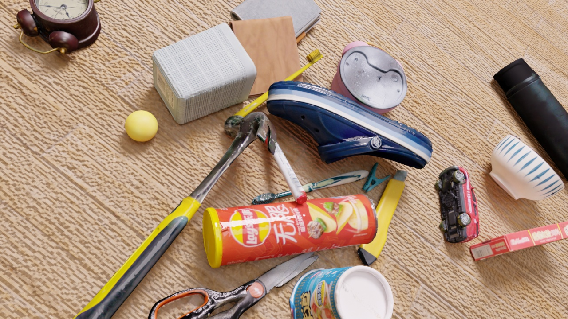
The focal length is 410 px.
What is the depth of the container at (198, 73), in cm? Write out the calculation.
Opposite edges: (157, 92), (249, 55)
Actual span across the view: about 13.5 cm
Span in pixels = sqrt((249 - 157)^2 + (92 - 55)^2) = 99 px
Distance = focal length * actual span / span in pixels = 410 * 13.5 / 99 = 55.9 cm
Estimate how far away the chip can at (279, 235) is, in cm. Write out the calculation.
Opposite edges: (202, 237), (377, 222)
Actual span across the view: about 22.3 cm
Span in pixels = sqrt((377 - 202)^2 + (237 - 222)^2) = 176 px
Distance = focal length * actual span / span in pixels = 410 * 22.3 / 176 = 51.9 cm
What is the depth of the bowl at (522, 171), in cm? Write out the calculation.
Opposite edges: (496, 145), (551, 196)
Actual span across the view: about 12.3 cm
Span in pixels = sqrt((551 - 496)^2 + (196 - 145)^2) = 75 px
Distance = focal length * actual span / span in pixels = 410 * 12.3 / 75 = 67.2 cm
